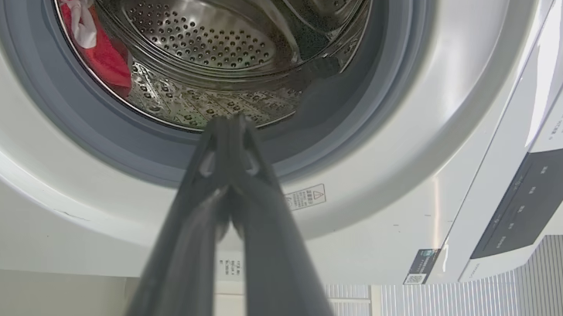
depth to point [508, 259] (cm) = 49
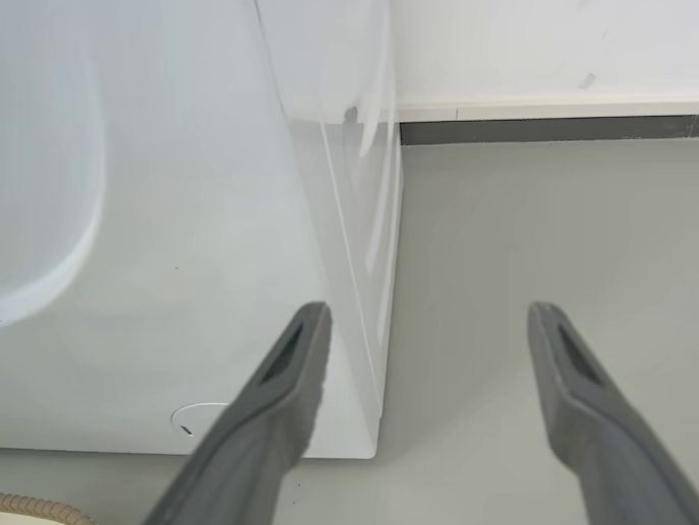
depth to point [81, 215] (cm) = 30
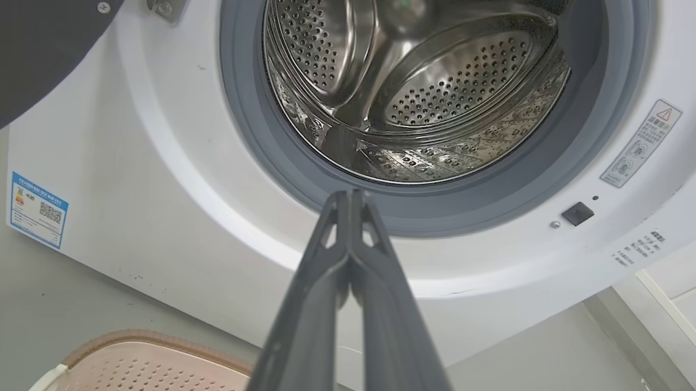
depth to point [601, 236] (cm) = 35
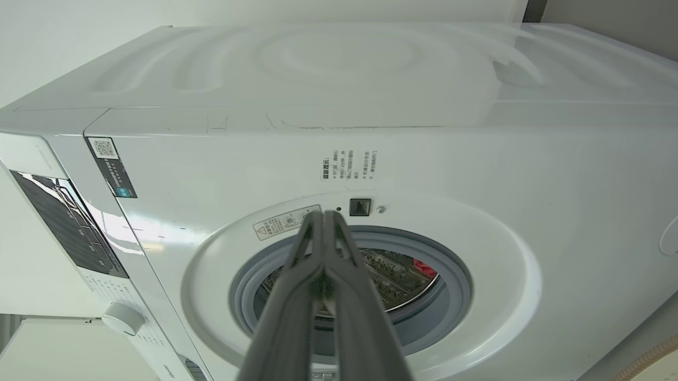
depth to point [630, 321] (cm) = 48
